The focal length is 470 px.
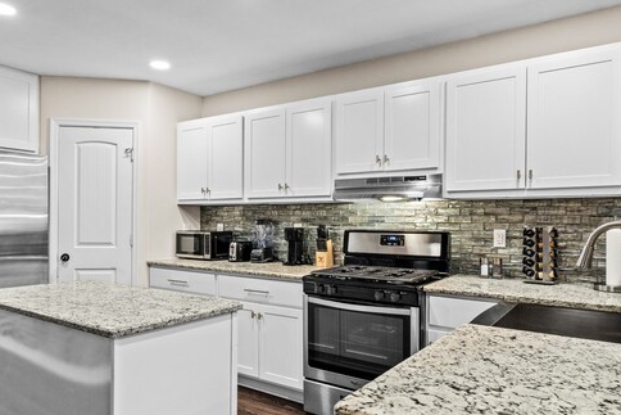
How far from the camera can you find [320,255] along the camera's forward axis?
374cm

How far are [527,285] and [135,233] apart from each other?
3.12 metres

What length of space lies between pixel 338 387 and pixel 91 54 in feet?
9.83

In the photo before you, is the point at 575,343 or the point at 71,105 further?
the point at 71,105

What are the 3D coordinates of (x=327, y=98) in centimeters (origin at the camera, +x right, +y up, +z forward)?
(12, 81, 357)

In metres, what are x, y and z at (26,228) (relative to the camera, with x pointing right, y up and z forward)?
(-2.32, -0.17, 3.71)

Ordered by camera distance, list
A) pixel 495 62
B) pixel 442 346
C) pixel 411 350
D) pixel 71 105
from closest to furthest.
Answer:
1. pixel 442 346
2. pixel 411 350
3. pixel 495 62
4. pixel 71 105

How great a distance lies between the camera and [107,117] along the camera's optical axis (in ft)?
13.6

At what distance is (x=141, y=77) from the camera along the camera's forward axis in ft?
13.6

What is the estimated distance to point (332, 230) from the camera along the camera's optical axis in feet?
12.8

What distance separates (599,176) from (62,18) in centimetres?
326

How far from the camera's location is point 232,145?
13.4 feet

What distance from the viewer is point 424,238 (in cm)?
335

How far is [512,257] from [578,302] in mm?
839

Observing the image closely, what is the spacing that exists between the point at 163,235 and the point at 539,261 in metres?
3.09

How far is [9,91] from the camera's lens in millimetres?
3769

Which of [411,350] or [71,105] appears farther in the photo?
[71,105]

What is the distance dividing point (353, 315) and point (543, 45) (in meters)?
2.08

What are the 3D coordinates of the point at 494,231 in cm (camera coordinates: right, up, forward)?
(120, -16, 319)

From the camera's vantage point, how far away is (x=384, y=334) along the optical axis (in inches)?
113

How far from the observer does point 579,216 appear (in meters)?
2.97

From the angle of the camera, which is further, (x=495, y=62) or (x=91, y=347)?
(x=495, y=62)

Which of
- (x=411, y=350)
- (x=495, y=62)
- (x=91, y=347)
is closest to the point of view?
(x=91, y=347)
